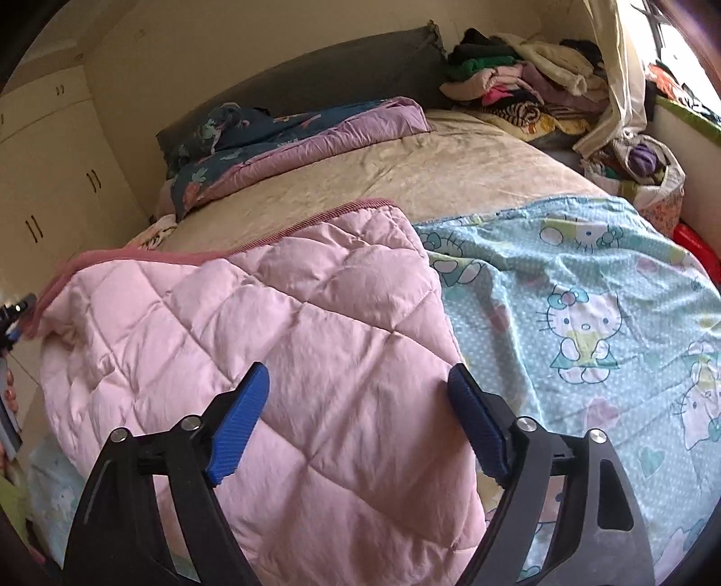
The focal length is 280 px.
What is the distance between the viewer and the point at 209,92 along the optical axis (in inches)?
57.22

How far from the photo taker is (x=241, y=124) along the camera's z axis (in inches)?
46.36

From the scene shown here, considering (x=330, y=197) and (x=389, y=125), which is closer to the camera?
(x=330, y=197)

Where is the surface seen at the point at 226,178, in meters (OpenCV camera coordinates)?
(-0.556, -0.491, 0.993)

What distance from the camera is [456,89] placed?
1.159 m

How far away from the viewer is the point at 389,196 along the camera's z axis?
0.510m

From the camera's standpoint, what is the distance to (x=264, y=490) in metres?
0.098

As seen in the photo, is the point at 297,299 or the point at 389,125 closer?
the point at 297,299

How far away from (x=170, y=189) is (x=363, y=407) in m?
1.579

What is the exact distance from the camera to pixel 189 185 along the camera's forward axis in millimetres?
1039

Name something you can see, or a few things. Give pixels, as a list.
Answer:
- bag (649, 167)

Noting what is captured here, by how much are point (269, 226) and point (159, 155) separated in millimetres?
2236

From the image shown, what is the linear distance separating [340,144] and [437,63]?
3.513 feet

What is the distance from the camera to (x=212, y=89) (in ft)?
4.731

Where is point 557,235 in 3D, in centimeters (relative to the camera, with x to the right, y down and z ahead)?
(25.0, -7.5, 27.7)

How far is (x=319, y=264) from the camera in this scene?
19.3 cm

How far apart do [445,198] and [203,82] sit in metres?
2.205

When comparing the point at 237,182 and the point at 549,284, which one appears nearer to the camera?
the point at 549,284
